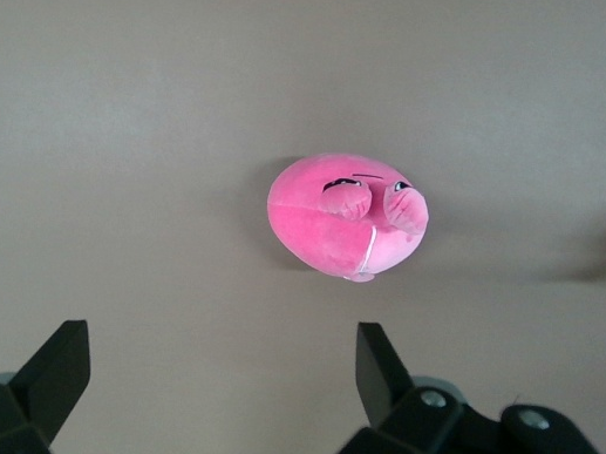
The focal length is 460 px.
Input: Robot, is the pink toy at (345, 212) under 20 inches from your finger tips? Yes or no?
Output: Yes.
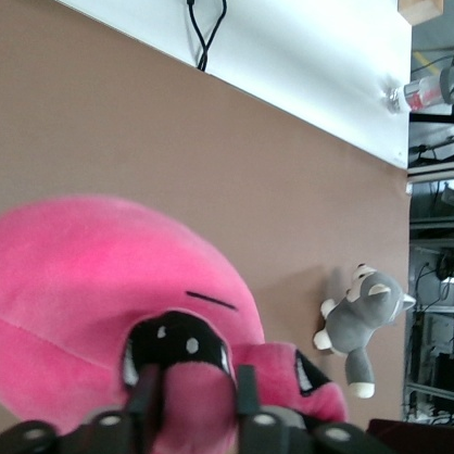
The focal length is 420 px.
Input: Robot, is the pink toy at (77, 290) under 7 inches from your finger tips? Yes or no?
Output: Yes.
